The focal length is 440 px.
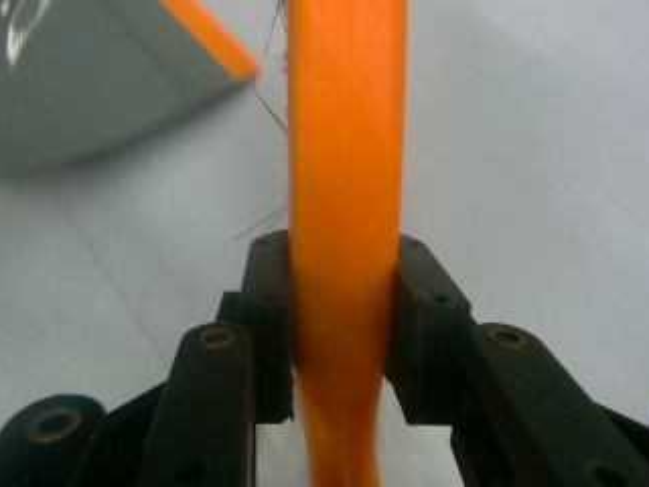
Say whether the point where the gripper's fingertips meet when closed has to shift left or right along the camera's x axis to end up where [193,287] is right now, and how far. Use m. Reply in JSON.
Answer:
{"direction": "left", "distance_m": 0.063}

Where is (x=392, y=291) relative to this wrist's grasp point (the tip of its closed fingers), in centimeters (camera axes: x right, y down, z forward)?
(1.3, 0.1, -2.1)

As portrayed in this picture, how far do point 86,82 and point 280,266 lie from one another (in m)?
0.22

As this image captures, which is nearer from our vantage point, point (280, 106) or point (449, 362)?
point (449, 362)

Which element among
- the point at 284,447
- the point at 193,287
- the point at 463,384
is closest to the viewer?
the point at 463,384

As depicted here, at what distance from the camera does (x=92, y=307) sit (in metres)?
0.21

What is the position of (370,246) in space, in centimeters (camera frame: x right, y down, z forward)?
(0.9, 0.1, 8.7)

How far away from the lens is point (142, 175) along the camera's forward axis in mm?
222

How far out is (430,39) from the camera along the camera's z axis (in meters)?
0.22

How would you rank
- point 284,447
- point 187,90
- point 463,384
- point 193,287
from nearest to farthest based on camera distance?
1. point 463,384
2. point 284,447
3. point 193,287
4. point 187,90

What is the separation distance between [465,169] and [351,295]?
0.437 ft

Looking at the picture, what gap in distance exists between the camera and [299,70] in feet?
0.26

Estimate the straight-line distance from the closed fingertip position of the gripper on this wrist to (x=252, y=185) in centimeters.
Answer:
11.3

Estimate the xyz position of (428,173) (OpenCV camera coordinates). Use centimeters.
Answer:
(4.7, -3.2, 20.2)

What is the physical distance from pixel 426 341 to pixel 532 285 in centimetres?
12.6

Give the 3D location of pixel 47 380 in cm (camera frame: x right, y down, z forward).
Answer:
(-13.3, 6.6, 20.2)

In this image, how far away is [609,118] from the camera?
0.652 ft

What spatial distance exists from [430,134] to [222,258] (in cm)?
11.3

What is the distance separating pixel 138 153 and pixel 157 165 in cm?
1.3

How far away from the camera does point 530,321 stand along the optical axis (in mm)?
181

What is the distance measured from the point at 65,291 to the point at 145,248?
0.05 meters

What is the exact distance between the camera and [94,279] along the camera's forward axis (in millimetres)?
212

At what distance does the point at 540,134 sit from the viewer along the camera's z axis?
0.20 meters

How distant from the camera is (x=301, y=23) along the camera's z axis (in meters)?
0.08

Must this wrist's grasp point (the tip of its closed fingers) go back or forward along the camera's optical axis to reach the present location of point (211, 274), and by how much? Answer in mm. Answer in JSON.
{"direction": "forward", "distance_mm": 92}

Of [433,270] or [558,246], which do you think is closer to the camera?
[433,270]
